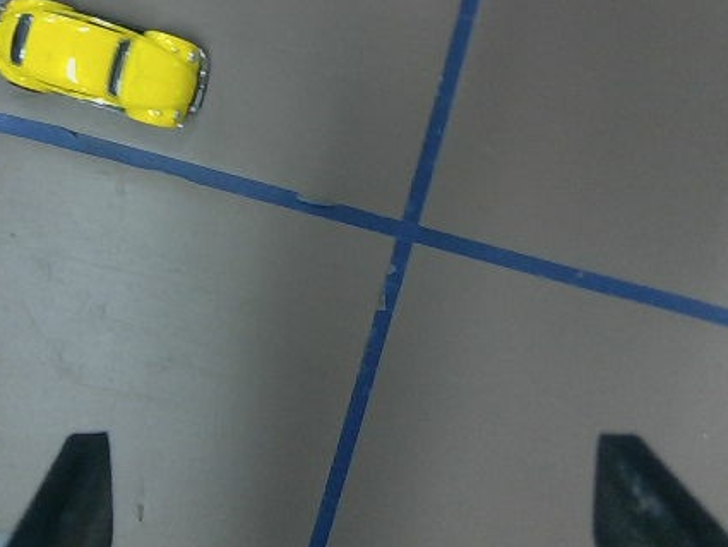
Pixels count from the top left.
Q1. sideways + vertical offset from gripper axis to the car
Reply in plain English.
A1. 13 centimeters to the left and 9 centimeters up.

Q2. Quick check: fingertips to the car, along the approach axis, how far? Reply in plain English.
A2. The car: 25 centimeters.

